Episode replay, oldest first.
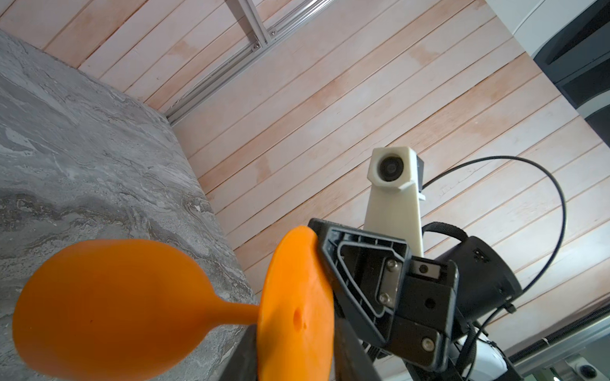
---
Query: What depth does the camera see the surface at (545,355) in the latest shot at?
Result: roughly 23.7in
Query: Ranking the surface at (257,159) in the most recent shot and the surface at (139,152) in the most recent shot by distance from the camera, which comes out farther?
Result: the surface at (257,159) in the most recent shot
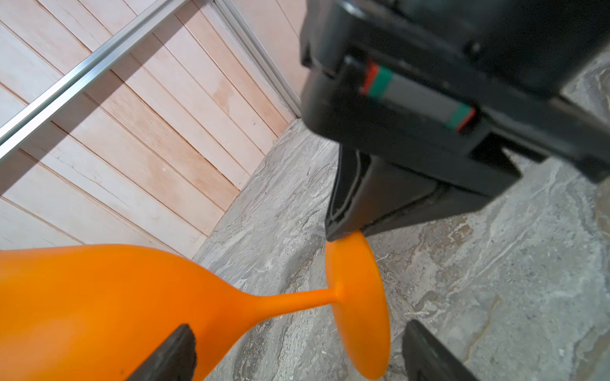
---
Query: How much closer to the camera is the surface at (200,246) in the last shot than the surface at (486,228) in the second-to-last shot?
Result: 3.5in
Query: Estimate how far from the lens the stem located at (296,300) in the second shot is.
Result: roughly 4.8in
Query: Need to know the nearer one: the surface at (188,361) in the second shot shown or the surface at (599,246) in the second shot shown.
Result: the surface at (188,361) in the second shot shown
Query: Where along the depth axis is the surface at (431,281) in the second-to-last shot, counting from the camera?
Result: roughly 7.1in
